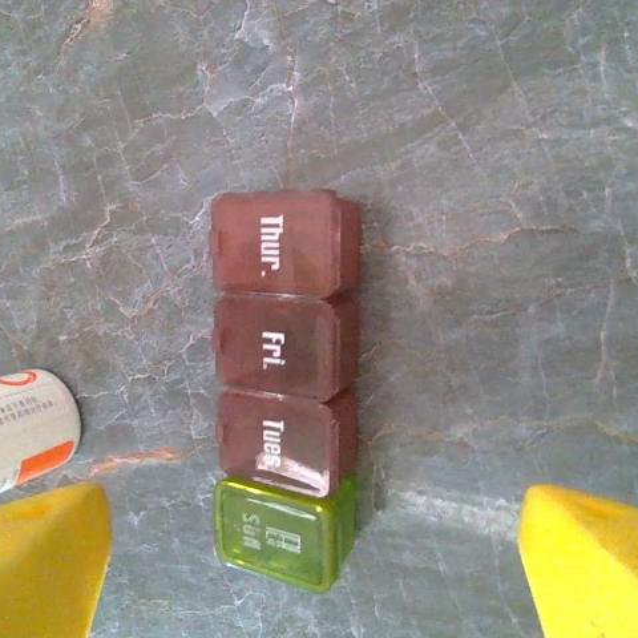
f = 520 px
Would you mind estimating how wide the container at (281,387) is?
2.8 cm
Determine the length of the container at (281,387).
4.2 cm
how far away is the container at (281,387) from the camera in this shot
14.8 cm
